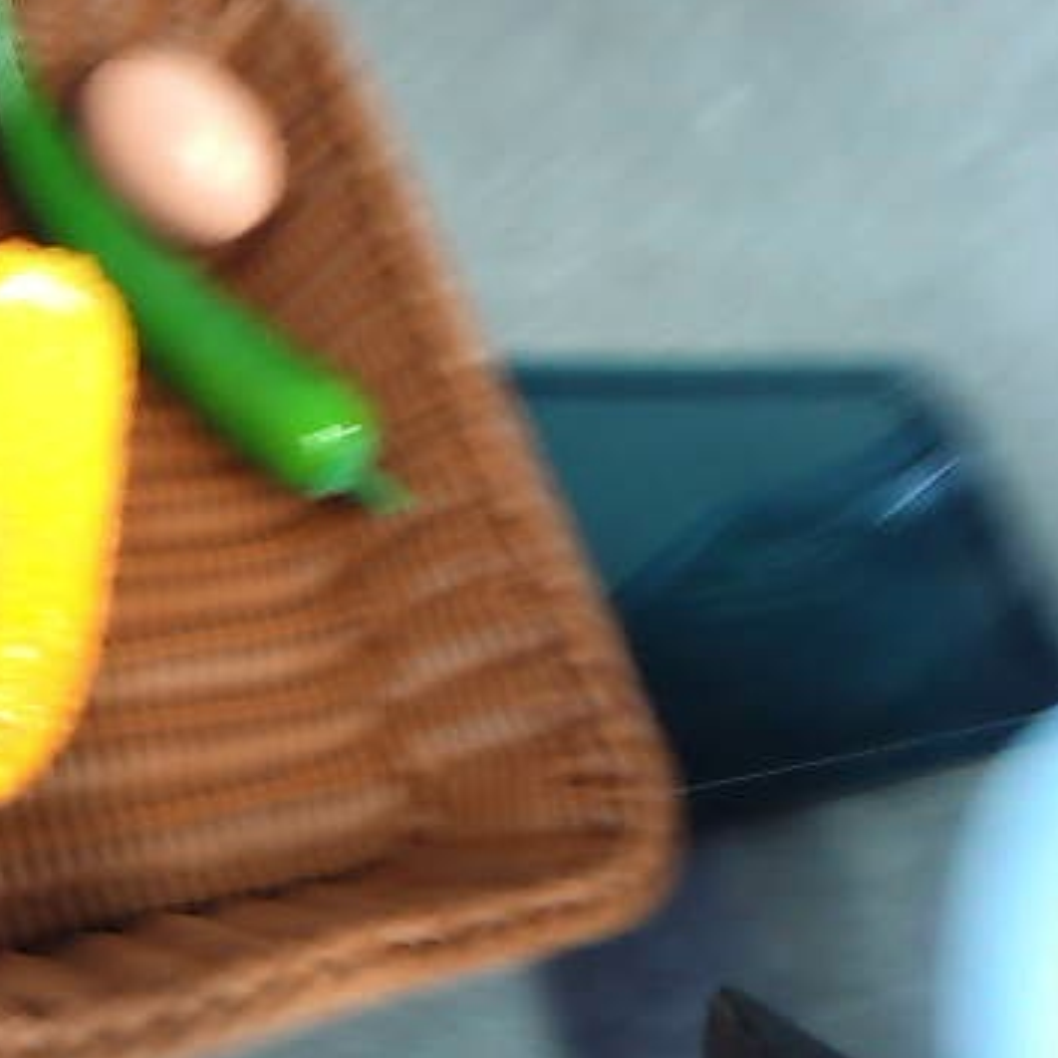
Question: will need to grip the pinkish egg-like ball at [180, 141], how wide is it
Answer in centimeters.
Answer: 6.0 cm

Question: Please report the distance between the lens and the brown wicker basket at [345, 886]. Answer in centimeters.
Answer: 33.3 cm

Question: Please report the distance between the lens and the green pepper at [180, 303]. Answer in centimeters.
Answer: 36.4 cm

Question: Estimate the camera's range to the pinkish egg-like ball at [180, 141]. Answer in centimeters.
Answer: 37.5 cm

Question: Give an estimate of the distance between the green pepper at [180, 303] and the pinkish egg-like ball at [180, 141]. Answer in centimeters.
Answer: 4.9 cm

